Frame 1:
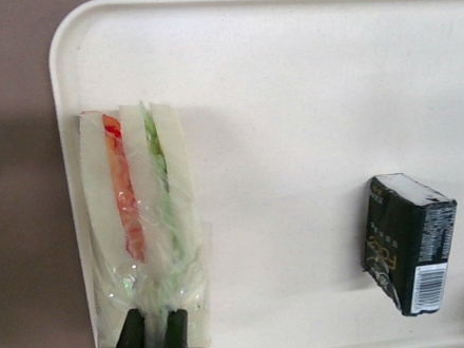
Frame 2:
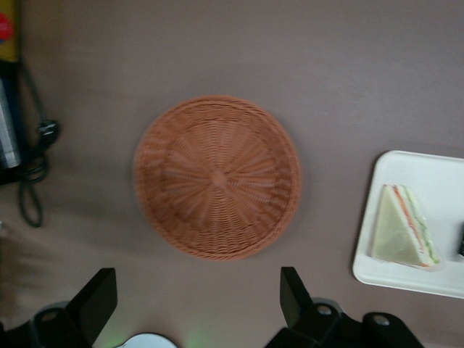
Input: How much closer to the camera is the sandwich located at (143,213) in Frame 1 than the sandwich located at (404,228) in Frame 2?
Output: 32.2 centimetres.
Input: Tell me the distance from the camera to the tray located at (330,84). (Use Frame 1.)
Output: Around 25.5 centimetres.
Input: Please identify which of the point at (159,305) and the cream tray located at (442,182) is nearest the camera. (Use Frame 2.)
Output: The cream tray located at (442,182).
